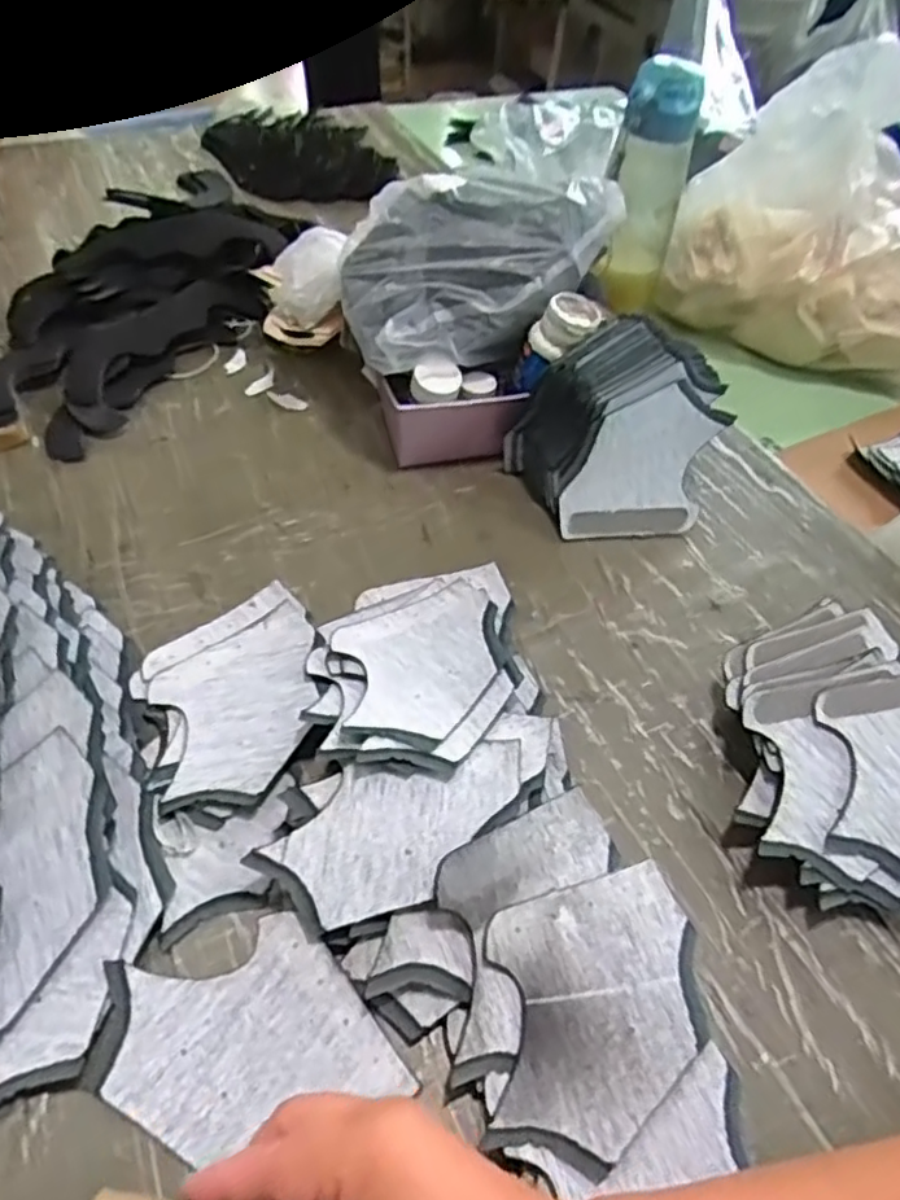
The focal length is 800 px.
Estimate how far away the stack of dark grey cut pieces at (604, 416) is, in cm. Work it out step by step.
Edges: (514, 425), (731, 425)
Physical size ~ 16.1 cm
Size in the image = 731 - 514 = 217 px
Depth = focal length * physical size / size in the image = 800 * 16.1 / 217 = 59.4 cm
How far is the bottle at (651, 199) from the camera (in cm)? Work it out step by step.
Edges: (682, 57), (613, 311)
Physical size ~ 25.2 cm
Size in the image = sqrt((682 - 613)**2 + (311 - 57)**2) = 263 px
Depth = focal length * physical size / size in the image = 800 * 25.2 / 263 = 76.7 cm
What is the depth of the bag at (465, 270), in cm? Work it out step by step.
Edges: (348, 237), (610, 237)
Physical size ~ 19.8 cm
Size in the image = 610 - 348 = 262 px
Depth = focal length * physical size / size in the image = 800 * 19.8 / 262 = 60.5 cm
